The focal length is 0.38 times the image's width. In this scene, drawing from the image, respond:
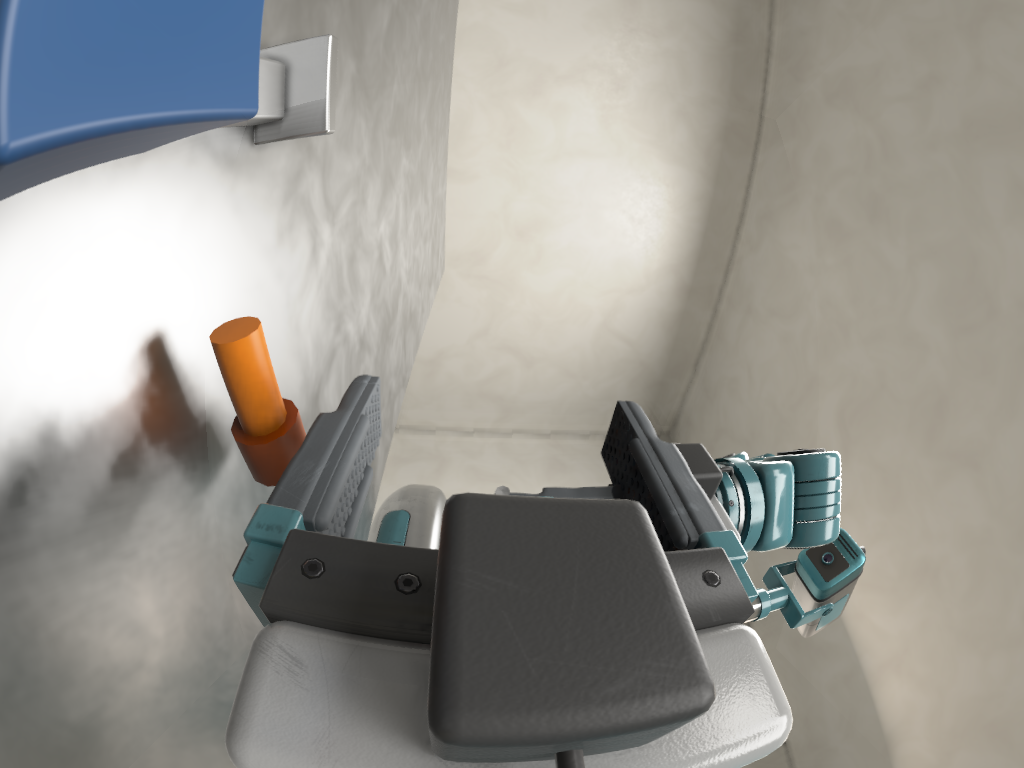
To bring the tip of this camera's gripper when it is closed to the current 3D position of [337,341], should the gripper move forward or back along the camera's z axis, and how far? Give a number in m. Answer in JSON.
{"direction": "forward", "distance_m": 0.120}

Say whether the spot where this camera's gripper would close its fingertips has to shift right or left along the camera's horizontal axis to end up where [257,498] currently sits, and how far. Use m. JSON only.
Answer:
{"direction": "left", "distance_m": 0.122}

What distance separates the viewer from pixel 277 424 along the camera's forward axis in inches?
5.06

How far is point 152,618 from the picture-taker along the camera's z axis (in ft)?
0.243

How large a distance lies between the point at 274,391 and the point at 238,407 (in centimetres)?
1.5

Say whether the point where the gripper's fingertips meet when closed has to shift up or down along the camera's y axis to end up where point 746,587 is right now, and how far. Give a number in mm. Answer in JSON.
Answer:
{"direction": "down", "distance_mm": 37}

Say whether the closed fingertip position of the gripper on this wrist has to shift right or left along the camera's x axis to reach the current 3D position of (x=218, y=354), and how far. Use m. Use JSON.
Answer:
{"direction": "left", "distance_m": 0.091}

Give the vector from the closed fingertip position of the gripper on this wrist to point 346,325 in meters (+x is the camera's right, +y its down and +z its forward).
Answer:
(-0.129, -0.061, 0.138)

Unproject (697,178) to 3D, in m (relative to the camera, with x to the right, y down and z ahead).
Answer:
(1.550, -1.717, 2.699)

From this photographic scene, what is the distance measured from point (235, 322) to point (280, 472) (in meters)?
0.060

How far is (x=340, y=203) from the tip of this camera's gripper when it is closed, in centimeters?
21.3

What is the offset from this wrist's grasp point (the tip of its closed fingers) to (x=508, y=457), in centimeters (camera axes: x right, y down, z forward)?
(-3.0, 73.0, 374.8)

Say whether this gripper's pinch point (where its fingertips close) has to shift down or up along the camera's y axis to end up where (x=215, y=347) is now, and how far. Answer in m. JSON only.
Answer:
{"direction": "up", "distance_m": 0.026}

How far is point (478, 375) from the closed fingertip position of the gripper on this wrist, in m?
3.615

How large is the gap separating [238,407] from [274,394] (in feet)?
0.049

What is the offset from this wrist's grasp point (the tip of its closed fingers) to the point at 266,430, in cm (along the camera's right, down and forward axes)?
(-8.5, 0.3, -3.3)

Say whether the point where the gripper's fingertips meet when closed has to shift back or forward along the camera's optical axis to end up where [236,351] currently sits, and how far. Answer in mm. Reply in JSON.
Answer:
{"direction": "back", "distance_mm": 53}

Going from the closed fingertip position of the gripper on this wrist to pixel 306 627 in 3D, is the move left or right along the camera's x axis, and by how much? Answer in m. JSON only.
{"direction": "left", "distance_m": 0.028}

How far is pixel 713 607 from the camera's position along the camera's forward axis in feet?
0.201

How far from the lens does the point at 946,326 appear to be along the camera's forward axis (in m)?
1.056
